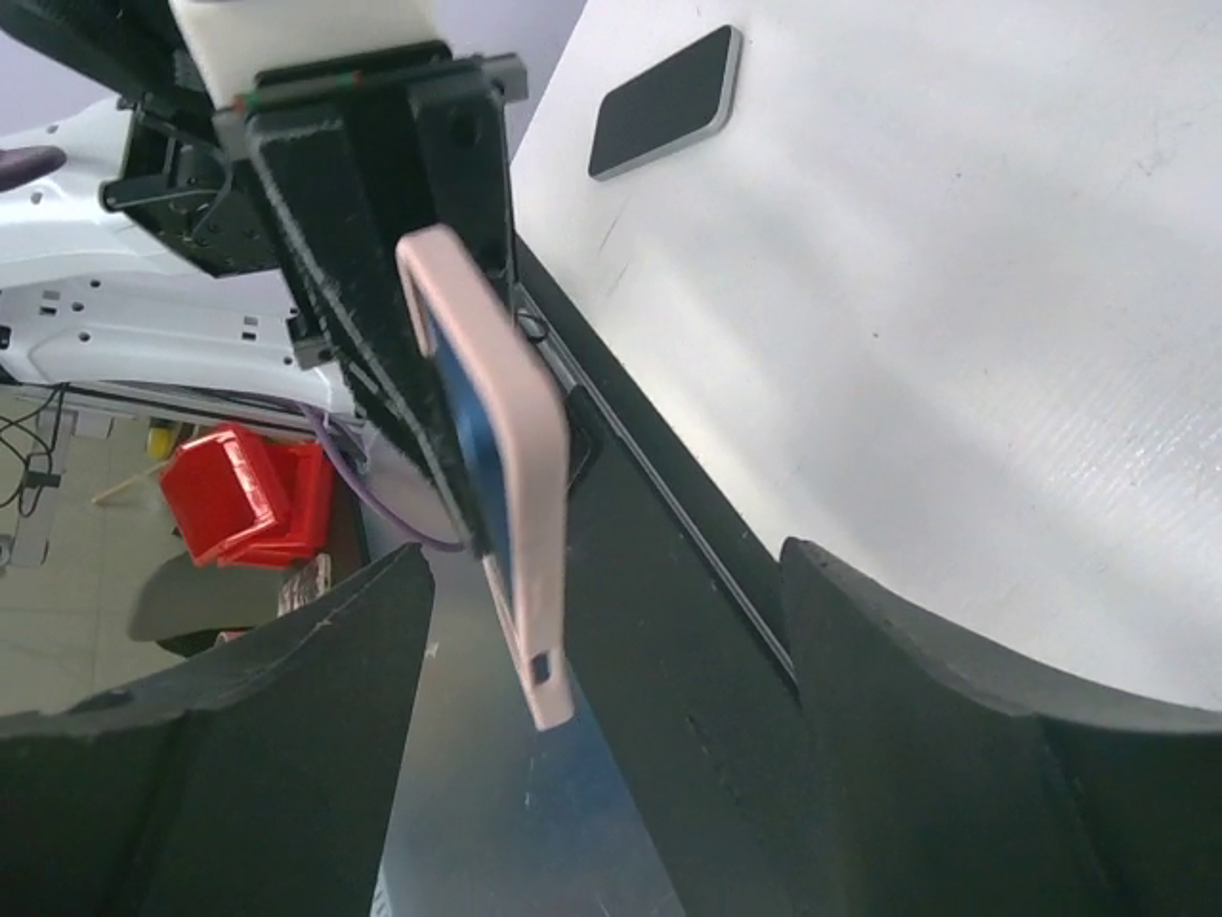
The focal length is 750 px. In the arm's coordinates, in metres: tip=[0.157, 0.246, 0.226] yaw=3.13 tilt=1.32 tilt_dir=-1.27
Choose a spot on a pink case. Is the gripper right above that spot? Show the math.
Pink case: pixel (537, 526)
Going straight down, the gripper lands at: (1049, 619)
Offset right in the image: about -0.009 m
Offset up in the image: about 0.006 m
Image right, in the arm's axes = (cos(yaw), sin(yaw)) = (cos(3.13), sin(3.13)) = (-1.000, 0.012)
Image up, in the arm's axes = (-sin(yaw), cos(yaw)) = (-0.012, -1.000)
Move = offset right * image right + offset up * image up = -0.009 * (-1.000, 0.012) + 0.006 * (-0.012, -1.000) = (0.009, -0.006) m
Goal = tip + move = (0.157, 0.246) + (0.009, -0.006) = (0.166, 0.240) m
Distance to move = sqrt(0.009^2 + (-0.006)^2) = 0.011 m
Lined up (within 0.02 m)? 0.011 < 0.02, so yes
